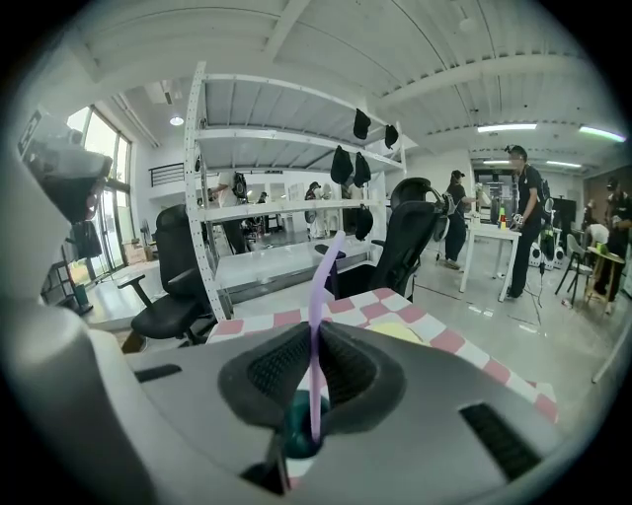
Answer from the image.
Q1. Is it the pale purple straw at 314,334 or pixel 367,144 that's closer to the camera?
A1. the pale purple straw at 314,334

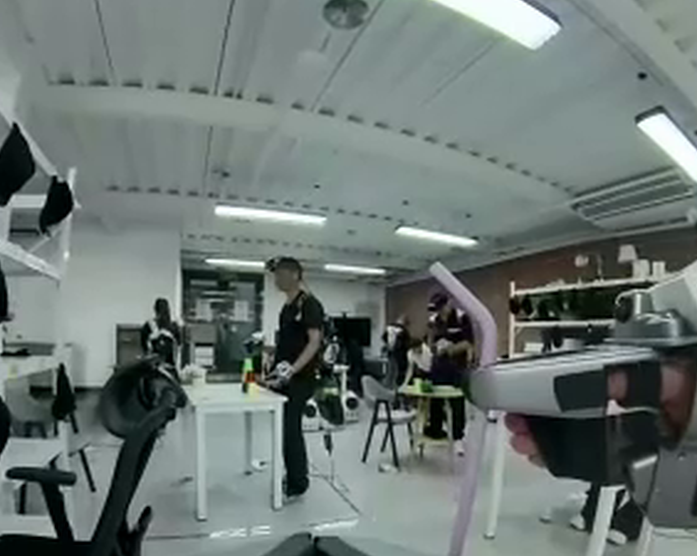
Q2. Is it pixel 638,431 or pixel 354,171 that's closer to the camera?
A2. pixel 638,431

